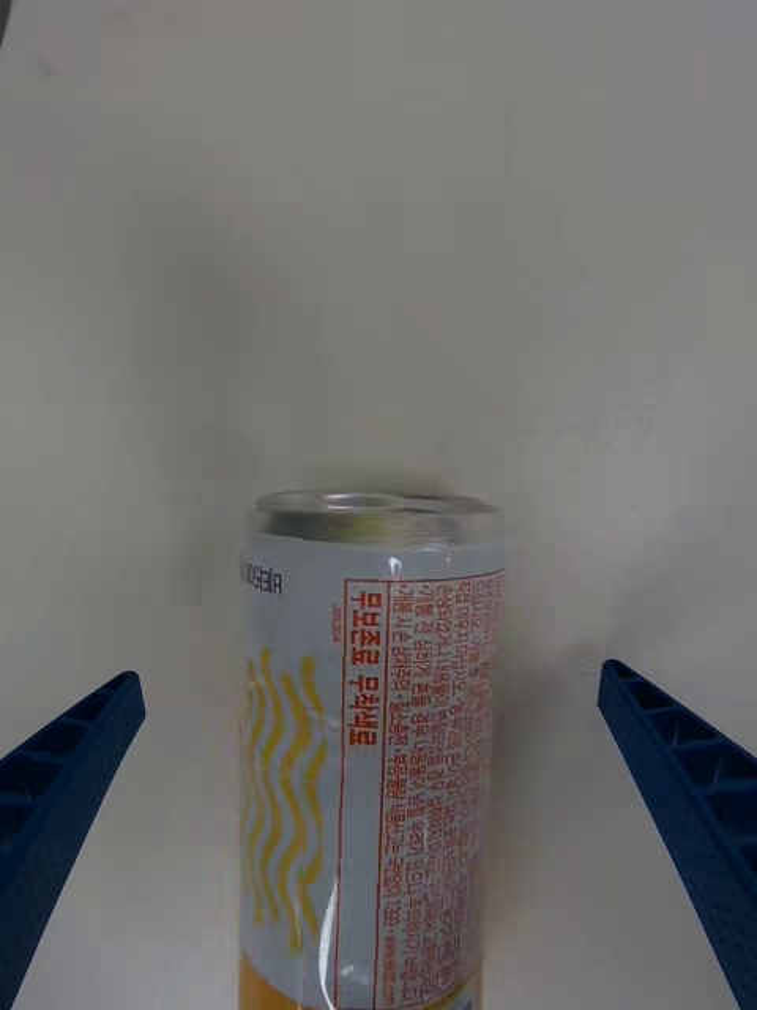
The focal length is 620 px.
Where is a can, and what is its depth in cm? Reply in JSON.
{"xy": [366, 728], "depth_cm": 10.2}
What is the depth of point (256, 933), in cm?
11.6
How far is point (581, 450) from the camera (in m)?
0.143
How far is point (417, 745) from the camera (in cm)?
10.4
